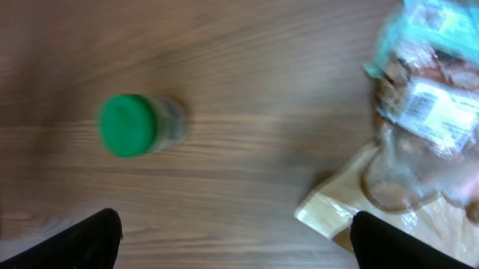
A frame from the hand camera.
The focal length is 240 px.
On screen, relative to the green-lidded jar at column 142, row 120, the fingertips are lower.
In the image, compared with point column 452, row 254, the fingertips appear higher.
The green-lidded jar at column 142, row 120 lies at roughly 23.6 centimetres from the camera.
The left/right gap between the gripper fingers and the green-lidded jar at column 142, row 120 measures 9.3 centimetres left.
